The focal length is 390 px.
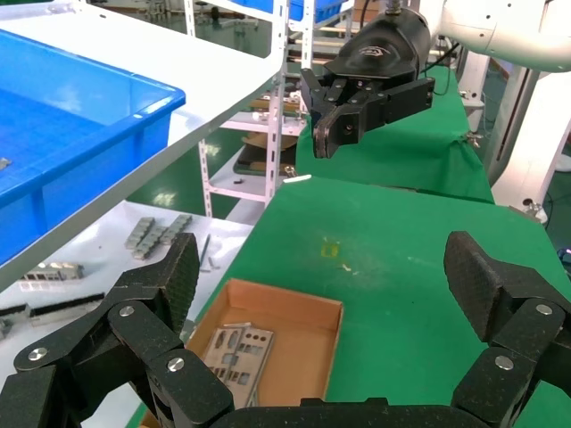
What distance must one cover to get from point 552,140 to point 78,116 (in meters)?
1.838

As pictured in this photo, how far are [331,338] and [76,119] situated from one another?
44.2 cm

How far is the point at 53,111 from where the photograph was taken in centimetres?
46.5

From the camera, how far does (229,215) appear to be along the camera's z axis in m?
2.104

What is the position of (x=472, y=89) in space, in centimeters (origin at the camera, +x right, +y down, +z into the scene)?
(148.7, -99.0, 305.2)

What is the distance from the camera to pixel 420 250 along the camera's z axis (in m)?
0.750

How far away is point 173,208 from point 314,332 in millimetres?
1710

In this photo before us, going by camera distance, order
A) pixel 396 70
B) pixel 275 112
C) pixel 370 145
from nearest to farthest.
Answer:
pixel 396 70
pixel 275 112
pixel 370 145

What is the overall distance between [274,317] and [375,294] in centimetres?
17.6

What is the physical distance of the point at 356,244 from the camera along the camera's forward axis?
2.487 feet

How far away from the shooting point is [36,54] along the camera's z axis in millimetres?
446

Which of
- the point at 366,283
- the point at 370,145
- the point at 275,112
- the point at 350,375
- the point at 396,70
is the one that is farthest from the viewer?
the point at 370,145

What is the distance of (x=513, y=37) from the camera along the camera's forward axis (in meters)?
0.503

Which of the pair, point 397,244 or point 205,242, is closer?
point 397,244

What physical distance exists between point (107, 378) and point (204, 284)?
71.7 centimetres

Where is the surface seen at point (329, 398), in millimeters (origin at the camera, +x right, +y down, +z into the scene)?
(56, 233, 485)

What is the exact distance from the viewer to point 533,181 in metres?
1.751

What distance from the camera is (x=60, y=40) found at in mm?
678

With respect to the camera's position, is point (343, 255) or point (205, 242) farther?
point (205, 242)

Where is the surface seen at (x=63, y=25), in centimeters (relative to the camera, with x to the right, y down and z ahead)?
(-41.4, -35.3, 73.2)

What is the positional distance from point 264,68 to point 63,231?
1.862 ft

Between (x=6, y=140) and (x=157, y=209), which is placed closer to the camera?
(x=6, y=140)

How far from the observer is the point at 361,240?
30.31 inches
